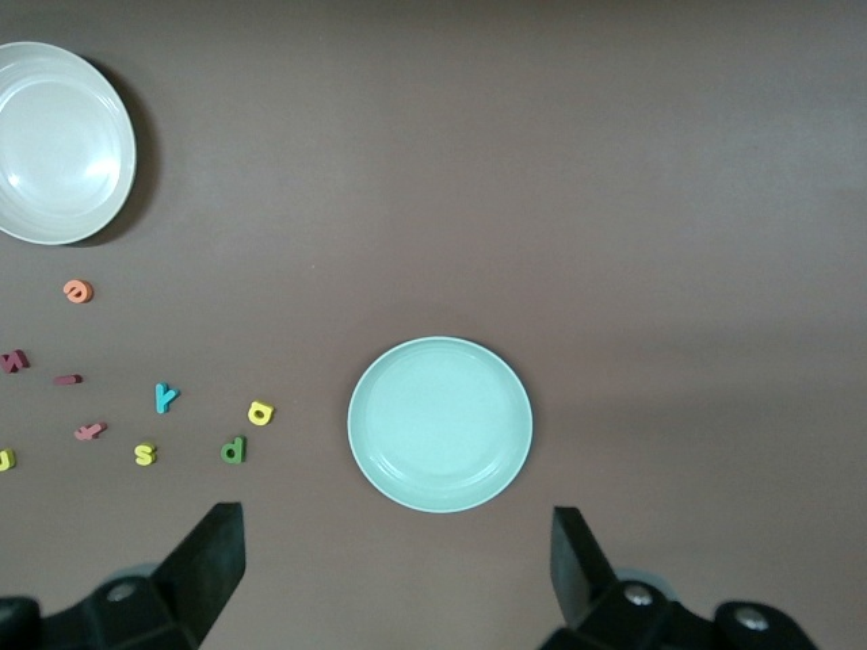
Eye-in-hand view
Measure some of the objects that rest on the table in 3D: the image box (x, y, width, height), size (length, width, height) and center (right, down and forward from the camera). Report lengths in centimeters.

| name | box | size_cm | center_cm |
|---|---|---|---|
| turquoise plate | [348, 337, 184, 176] | [19.4, 19.3, 1.9] | [0.7, 11.2, 58.0] |

